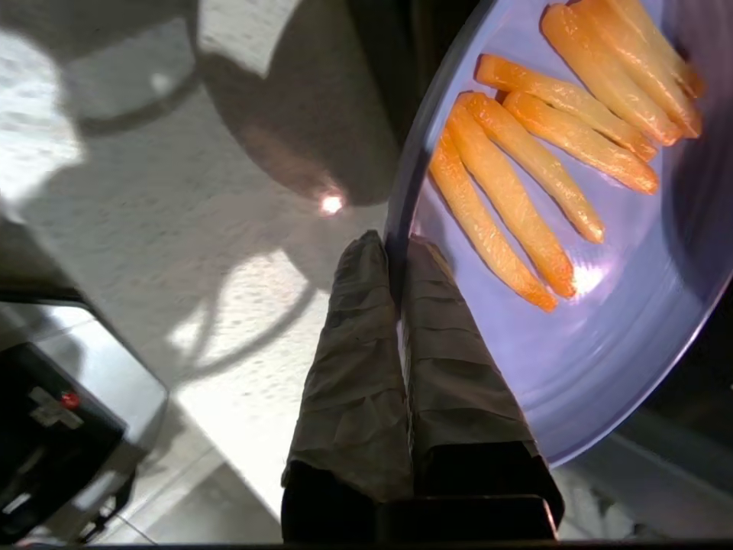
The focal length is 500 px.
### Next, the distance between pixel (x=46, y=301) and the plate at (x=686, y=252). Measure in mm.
828 millimetres

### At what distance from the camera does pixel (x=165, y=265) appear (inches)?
8.6 inches

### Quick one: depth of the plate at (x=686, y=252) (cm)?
22.7 centimetres

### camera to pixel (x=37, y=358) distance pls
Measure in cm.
76.1 centimetres

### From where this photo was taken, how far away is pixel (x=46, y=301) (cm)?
74.8 centimetres

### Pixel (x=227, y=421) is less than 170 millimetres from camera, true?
no

